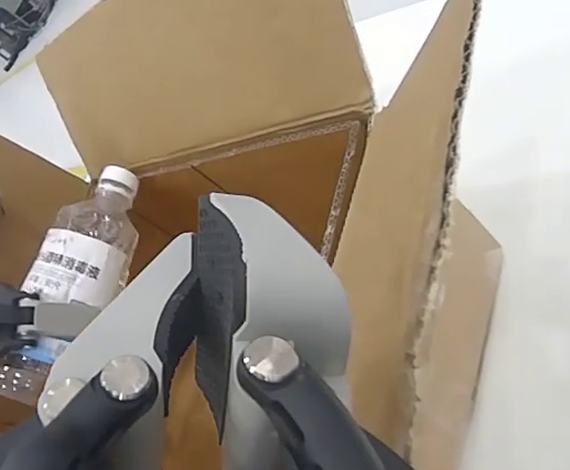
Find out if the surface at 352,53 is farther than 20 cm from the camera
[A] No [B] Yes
B
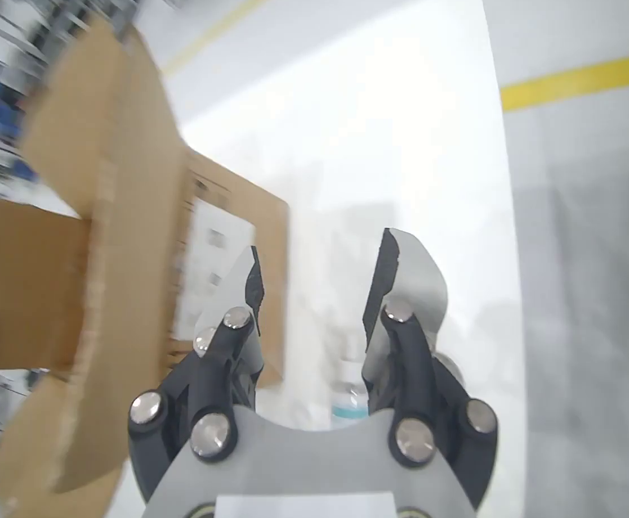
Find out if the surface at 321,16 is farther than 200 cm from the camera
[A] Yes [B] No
B
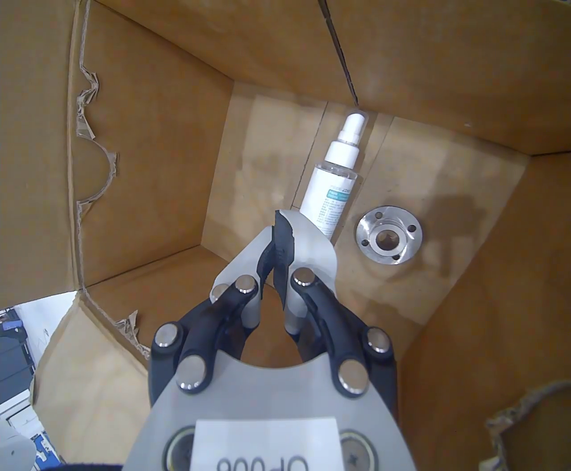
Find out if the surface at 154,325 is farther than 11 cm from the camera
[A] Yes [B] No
A
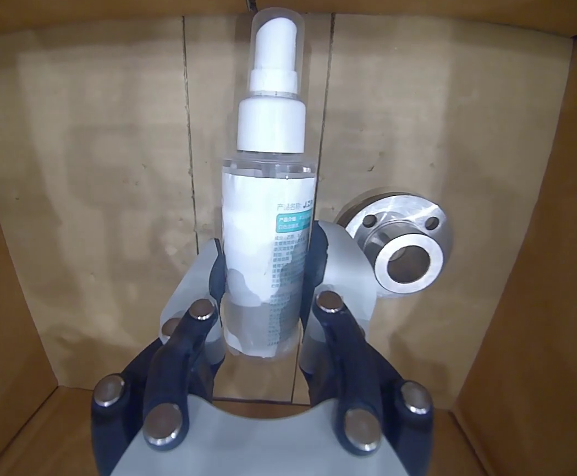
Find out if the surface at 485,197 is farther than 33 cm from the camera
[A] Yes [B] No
B
